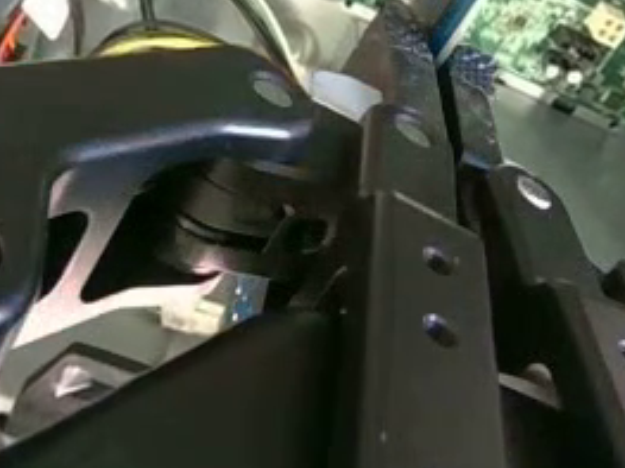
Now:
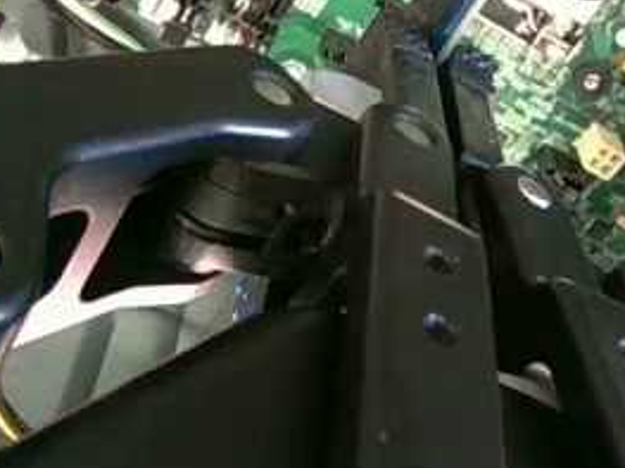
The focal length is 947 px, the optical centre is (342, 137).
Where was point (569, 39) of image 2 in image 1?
out of view
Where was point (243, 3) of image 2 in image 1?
out of view
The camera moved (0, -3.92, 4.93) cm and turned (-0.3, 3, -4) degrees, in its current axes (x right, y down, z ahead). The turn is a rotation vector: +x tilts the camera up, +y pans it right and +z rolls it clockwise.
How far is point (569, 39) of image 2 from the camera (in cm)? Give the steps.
In image 1: out of view, so can't triangulate
Depth by eye ≈ 26.5 cm
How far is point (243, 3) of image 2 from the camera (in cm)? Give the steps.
In image 1: out of view, so can't triangulate
Depth by eye ≈ 26.0 cm
